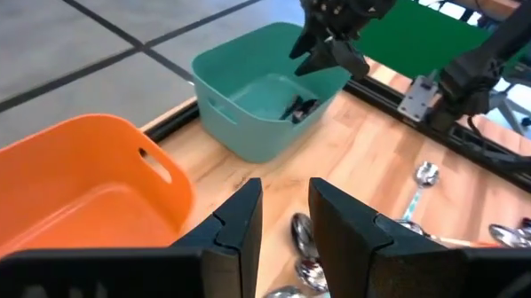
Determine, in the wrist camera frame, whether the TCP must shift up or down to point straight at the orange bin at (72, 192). down
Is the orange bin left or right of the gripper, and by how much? left: 0.248 m
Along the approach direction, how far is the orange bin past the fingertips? 0.220 m
